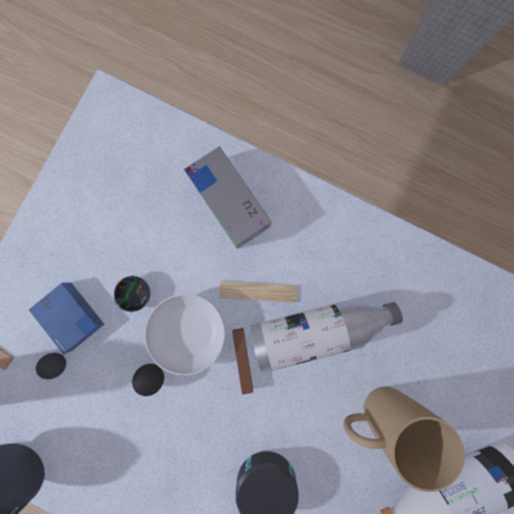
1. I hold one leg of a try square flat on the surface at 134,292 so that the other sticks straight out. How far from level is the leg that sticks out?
~90 degrees
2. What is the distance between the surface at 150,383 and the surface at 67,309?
~16 centimeters
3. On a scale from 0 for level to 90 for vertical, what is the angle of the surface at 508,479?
~30 degrees
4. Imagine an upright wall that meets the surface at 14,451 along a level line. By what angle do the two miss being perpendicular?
~90 degrees
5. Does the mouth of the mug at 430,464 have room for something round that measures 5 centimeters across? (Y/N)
Y
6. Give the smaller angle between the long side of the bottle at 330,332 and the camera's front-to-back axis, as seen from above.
~77 degrees
